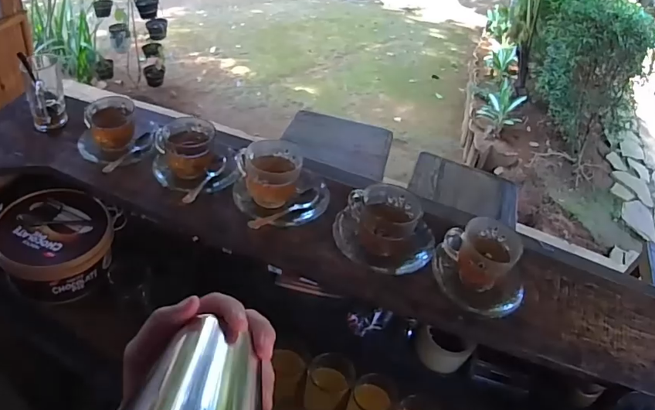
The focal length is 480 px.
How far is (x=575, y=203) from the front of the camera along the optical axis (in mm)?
2652

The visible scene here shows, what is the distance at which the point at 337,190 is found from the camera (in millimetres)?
709

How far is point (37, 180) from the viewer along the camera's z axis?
27.52 inches

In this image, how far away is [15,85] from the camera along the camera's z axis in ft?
4.617

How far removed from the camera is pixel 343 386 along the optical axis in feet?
1.929

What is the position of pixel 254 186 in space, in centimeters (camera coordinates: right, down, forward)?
(-10.0, -2.6, 65.2)

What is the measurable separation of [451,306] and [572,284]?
0.228 m

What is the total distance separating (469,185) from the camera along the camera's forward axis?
4.231ft

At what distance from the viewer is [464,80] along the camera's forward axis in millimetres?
4452

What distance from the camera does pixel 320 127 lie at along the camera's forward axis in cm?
140.8

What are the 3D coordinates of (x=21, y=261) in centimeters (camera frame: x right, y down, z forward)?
(-44.4, 8.8, 59.2)

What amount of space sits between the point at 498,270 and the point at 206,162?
0.447 meters

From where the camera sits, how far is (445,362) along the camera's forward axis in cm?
67.5

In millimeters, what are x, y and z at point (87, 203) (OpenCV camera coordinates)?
(-388, -1, 704)
